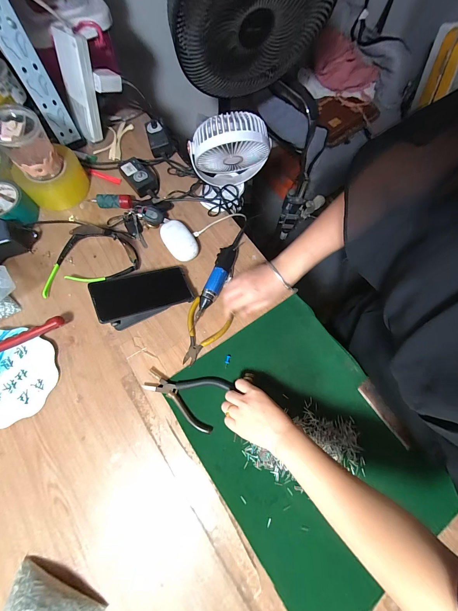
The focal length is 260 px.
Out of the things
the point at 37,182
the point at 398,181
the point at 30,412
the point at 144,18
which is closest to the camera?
the point at 398,181

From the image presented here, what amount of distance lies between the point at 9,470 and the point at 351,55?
200.3cm

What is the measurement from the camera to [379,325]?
0.432 metres

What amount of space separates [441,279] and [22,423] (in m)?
0.606

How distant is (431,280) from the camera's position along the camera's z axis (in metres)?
0.228

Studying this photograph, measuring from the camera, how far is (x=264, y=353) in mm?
484

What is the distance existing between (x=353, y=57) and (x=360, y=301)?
1498 millimetres

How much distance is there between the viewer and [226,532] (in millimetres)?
398

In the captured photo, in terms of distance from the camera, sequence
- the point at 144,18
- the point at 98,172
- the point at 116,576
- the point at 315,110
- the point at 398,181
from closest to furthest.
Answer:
the point at 398,181 → the point at 116,576 → the point at 98,172 → the point at 144,18 → the point at 315,110

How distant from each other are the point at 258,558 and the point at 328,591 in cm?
10.5

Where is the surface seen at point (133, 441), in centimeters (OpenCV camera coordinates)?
(-15.8, 22.5, 43.3)

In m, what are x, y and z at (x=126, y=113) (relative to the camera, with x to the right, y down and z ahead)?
(-0.269, -0.501, 0.683)

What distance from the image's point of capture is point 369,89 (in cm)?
134.3

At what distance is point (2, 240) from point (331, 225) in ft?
1.867

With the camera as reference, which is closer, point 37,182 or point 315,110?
point 37,182

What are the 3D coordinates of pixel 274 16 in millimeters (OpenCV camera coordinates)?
(119, -761, 687)

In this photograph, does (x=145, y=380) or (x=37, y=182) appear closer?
(x=145, y=380)

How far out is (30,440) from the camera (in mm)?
428

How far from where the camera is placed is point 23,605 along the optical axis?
1.078ft

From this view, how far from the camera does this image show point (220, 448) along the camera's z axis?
432mm

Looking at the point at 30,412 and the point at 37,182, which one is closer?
the point at 30,412

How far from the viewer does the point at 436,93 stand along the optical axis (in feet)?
4.205

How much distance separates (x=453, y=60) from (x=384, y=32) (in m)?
0.614
